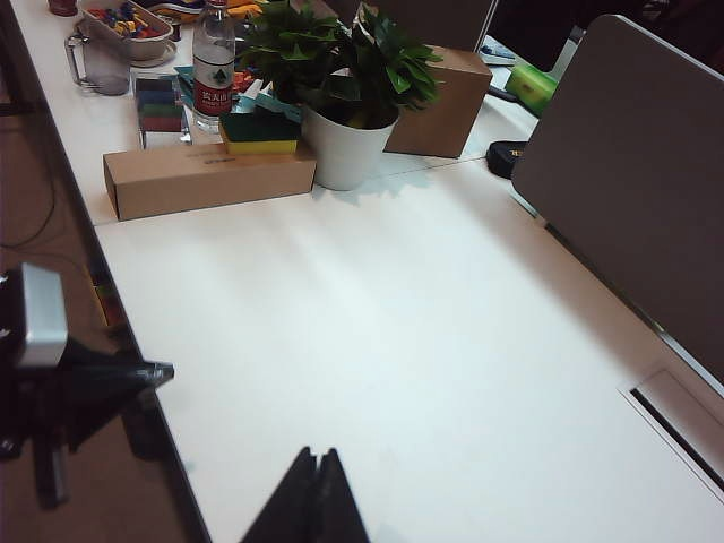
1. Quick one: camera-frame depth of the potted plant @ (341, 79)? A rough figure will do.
28 inches
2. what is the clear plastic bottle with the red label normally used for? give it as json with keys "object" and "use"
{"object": "plastic bottle", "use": "holding drinking water"}
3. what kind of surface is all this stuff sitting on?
a white tabletop
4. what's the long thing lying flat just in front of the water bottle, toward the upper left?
a brown cardboard box
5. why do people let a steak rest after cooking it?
resting lets the juices settle back into the meat so it stays moist when you cut it.
